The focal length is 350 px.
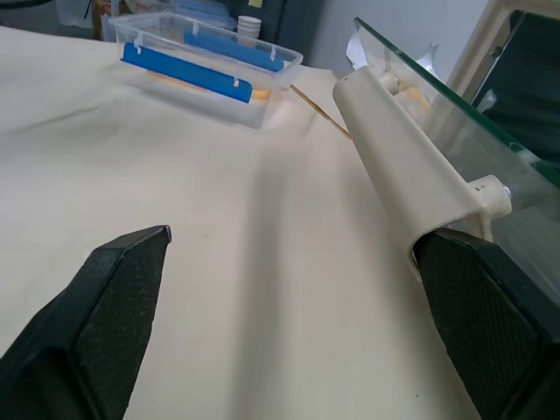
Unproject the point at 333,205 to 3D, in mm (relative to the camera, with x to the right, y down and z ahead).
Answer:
(53, -3, 309)

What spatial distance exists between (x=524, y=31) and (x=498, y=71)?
29 millimetres

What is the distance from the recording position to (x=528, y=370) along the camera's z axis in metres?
0.057

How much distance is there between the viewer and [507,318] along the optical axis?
0.199ft

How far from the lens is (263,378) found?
17.0 centimetres

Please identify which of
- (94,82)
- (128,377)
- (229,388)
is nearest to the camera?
(128,377)

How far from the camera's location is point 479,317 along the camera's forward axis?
0.068 meters

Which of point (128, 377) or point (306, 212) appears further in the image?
point (306, 212)

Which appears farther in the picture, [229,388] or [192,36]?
[192,36]

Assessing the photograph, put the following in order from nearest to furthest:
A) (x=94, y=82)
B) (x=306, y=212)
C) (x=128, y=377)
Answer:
(x=128, y=377) < (x=306, y=212) < (x=94, y=82)

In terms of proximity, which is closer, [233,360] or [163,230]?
[163,230]

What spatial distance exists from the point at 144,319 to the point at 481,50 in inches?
11.64

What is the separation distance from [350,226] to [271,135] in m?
0.163

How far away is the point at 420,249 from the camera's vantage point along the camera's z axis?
94mm

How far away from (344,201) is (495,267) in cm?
25.3

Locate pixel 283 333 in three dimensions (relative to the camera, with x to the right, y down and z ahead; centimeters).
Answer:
(0.5, 7.0, 19.2)

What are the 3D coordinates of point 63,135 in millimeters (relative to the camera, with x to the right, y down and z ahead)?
(-190, -66, 310)

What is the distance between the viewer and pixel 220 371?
0.170 m

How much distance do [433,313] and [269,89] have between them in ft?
1.349

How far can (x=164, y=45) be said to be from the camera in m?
0.387

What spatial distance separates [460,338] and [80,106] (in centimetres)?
39.5

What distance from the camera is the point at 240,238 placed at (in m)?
0.250

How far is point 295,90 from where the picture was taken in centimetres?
54.1
